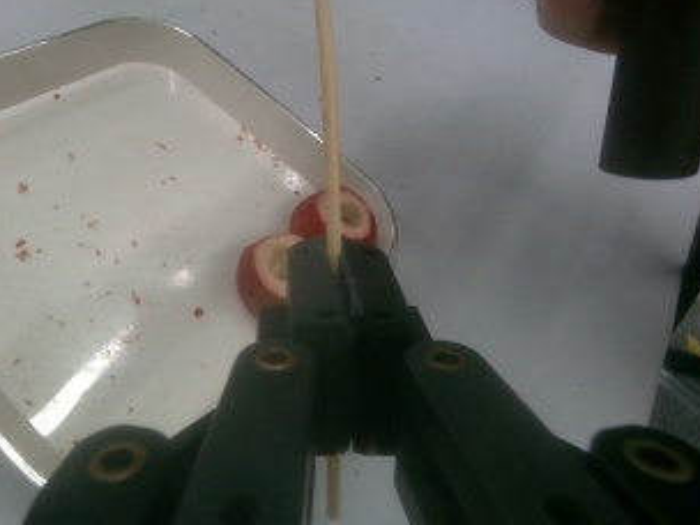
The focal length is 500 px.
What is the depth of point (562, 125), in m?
0.314
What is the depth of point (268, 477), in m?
0.051
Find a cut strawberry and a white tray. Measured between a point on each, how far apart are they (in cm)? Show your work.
Cut strawberry: at (261, 270), depth ≈ 15.9 cm
White tray: at (65, 173), depth ≈ 17.7 cm
Offset in the image plane ≈ 7.8 cm
Depth offset = 17.7 − 15.9 = 1.8 cm
Total distance = √(offset in the image plane² + depth offset²) = √(7.8² + 1.8²) = 8.0 cm
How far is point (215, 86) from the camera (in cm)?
21.9
